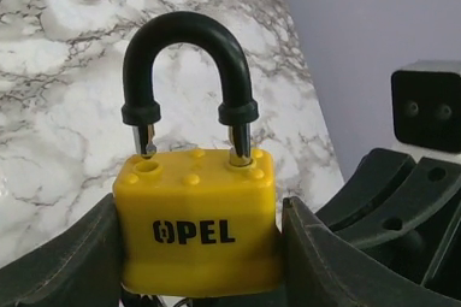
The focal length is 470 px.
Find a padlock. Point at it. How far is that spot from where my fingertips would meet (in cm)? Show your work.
Where the fingertips would meet: at (205, 209), depth ≈ 14.9 cm
Padlock: at (196, 210), depth ≈ 12.3 cm
Ahead = object depth - fingertip depth = 12.3 - 14.9 = -2.6 cm
Right of the fingertips ≈ -0.1 cm
Down from the fingertips ≈ -0.3 cm
Straight-line distance = √(ahead² + right² + down²) = √((-2.6)² + (-0.1)² + (-0.3)²) = 2.6 cm
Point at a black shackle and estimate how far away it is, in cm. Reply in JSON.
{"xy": [170, 29], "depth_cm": 11.6}
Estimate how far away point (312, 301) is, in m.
0.101
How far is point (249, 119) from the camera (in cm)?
12.4
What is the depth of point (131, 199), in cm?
12.4
